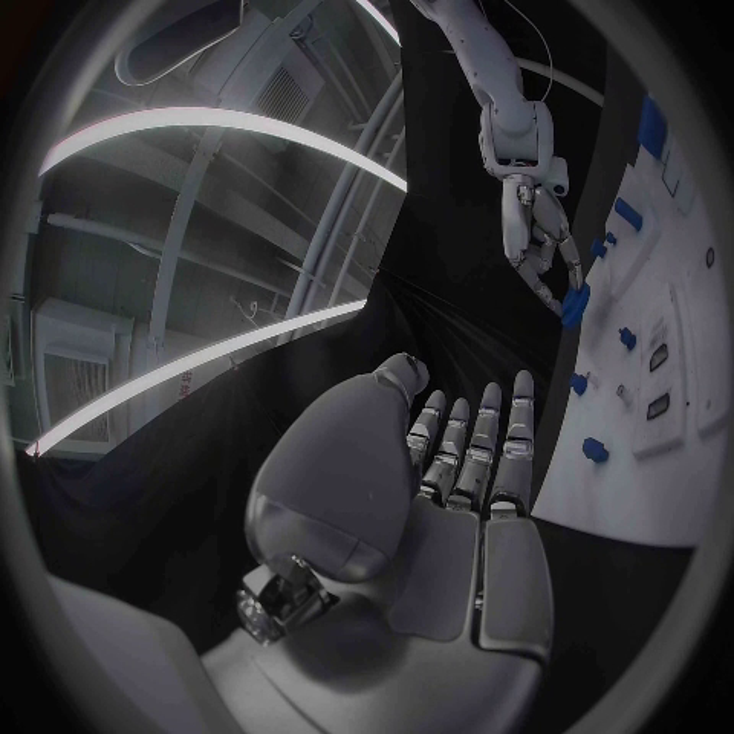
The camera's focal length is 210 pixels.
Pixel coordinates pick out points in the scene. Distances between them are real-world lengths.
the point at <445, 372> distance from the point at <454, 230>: 82 centimetres
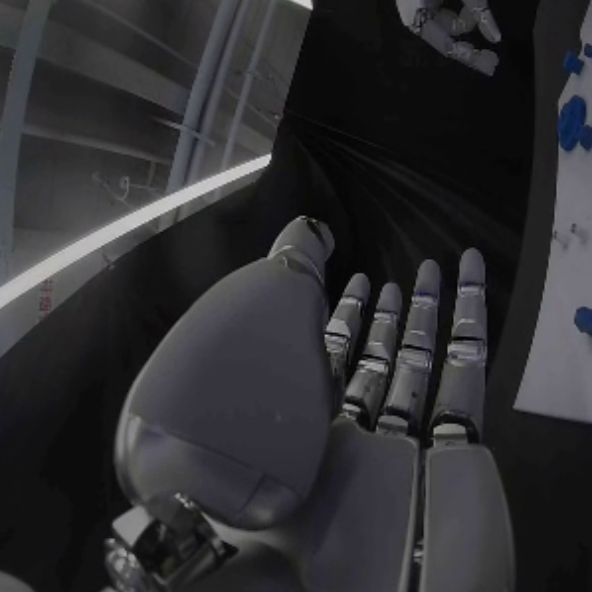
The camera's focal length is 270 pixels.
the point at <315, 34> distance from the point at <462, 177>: 107 centimetres
